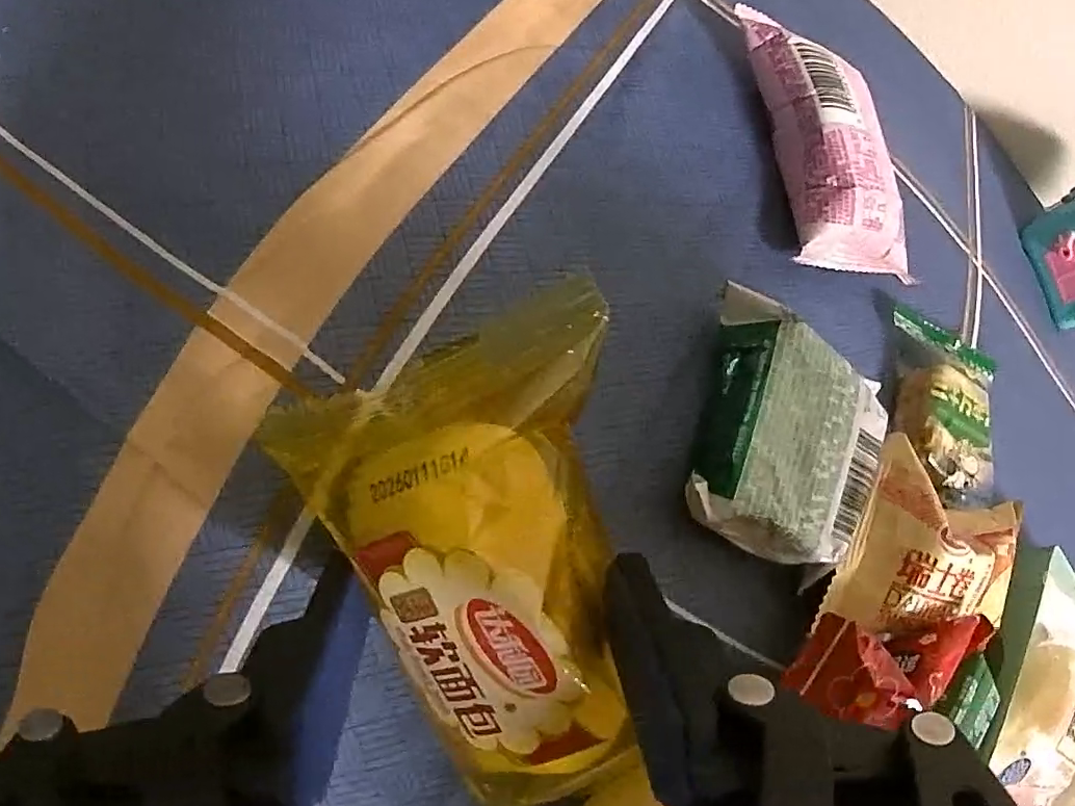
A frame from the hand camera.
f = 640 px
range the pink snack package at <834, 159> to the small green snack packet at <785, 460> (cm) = 10.7
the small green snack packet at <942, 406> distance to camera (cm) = 18.6
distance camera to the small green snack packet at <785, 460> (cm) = 15.2
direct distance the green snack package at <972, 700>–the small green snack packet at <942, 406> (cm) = 10.8
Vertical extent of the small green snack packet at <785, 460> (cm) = 2.6
